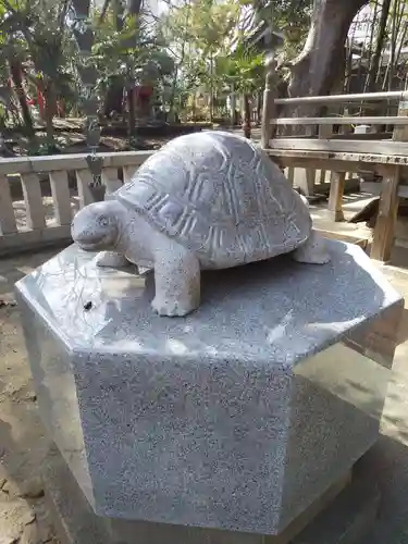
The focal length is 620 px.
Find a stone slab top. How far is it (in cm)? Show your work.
Pixel: (225, 312)
Edge pixels: (36, 309), (402, 299)
Size in pixels = √((402 - 36)² + (309 - 299)²) = 366 px
Actual size ≈ 95.2 cm
Distance from the camera = focal length × actual size / size in pixels = 620 × 95.2 / 366 = 161.3 cm
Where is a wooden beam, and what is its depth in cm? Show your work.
Pixel: (386, 218)
Edge pixels: (380, 260), (395, 167)
Size in pixels = √((395 - 380)² + (260 - 167)²) = 94 px
Actual size ≈ 51.4 cm
Distance from the camera = focal length × actual size / size in pixels = 620 × 51.4 / 94 = 339.0 cm
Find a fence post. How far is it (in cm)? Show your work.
Pixel: (269, 100)
Edge pixels: (266, 148), (271, 51)
Size in pixels = √((271 - 266)² + (148 - 51)²) = 97 px
Actual size ≈ 61.5 cm
Distance from the camera = focal length × actual size / size in pixels = 620 × 61.5 / 97 = 393.1 cm
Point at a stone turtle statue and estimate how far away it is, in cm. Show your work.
Pixel: (198, 215)
Edge pixels: (72, 235), (303, 200)
Size in pixels = √((303 - 72)² + (235 - 200)²) = 234 px
Actual size ≈ 59.4 cm
Distance from the camera = focal length × actual size / size in pixels = 620 × 59.4 / 234 = 157.4 cm
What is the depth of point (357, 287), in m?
1.715
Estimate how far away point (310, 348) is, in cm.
147.7
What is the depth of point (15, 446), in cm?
204.8
